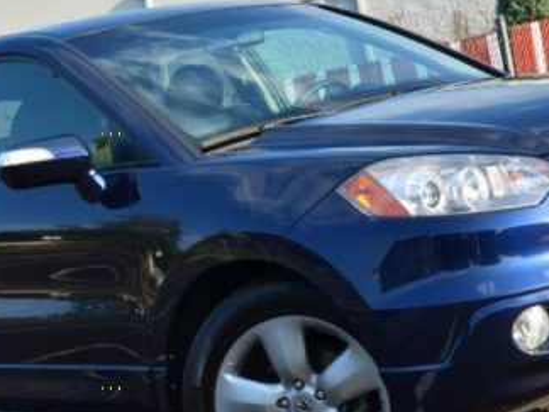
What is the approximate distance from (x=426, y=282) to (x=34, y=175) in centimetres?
145

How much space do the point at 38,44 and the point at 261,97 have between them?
0.89m

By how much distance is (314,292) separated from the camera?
379cm

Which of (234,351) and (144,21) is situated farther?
(144,21)

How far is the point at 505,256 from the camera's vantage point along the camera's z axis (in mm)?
3509

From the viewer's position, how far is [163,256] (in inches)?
163

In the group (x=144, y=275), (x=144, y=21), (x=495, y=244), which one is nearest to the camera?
(x=495, y=244)

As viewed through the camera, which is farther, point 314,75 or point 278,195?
point 314,75

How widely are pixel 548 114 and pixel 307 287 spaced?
0.87 meters

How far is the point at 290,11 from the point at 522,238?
2120mm

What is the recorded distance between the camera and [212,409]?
159 inches

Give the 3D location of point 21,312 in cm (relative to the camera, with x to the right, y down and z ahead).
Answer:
(-88, 37, 471)

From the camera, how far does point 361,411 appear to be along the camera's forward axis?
3.85 metres

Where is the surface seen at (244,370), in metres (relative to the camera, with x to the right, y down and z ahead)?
(-0.09, 0.49, 4.00)

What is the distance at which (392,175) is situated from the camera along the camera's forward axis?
3.69 meters

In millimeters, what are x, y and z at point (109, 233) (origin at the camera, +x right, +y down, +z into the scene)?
(-531, 87, 4330)

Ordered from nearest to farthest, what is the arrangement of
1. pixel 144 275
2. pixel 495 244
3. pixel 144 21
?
pixel 495 244, pixel 144 275, pixel 144 21

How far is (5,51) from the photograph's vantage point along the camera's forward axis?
4.98 meters

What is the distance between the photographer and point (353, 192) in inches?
146

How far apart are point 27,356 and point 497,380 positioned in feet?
6.18

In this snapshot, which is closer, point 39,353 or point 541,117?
point 541,117

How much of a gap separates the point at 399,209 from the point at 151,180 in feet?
3.12

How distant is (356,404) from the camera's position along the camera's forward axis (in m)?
3.86
